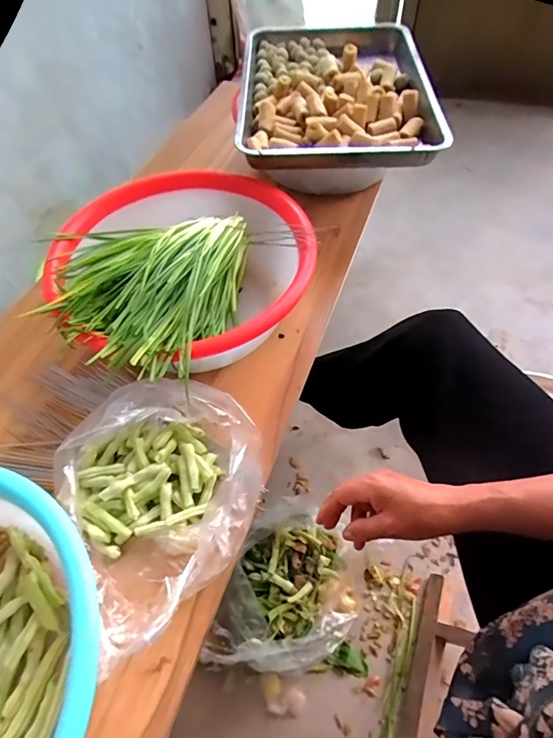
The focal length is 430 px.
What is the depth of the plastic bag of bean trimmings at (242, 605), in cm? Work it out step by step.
Endpoints: (296, 499), (228, 666)
Real size ≈ 28.6 cm
Size in the image = √((296 − 228)² + (666 − 499)²) = 180 px
Depth = focal length × real size ÷ size in the image = 430 × 28.6 ÷ 180 = 68.3 cm
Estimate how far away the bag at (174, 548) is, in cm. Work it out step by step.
Endpoints: (133, 382), (133, 655)
Real size ≈ 30.0 cm
Size in the image = 655 − 382 = 273 px
Depth = focal length × real size ÷ size in the image = 430 × 30.0 ÷ 273 = 47.3 cm
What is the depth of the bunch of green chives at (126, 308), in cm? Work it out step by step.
Endpoints: (26, 313), (235, 313)
Real size ≈ 28.4 cm
Size in the image = 235 − 26 = 209 px
Depth = focal length × real size ÷ size in the image = 430 × 28.4 ÷ 209 = 58.4 cm
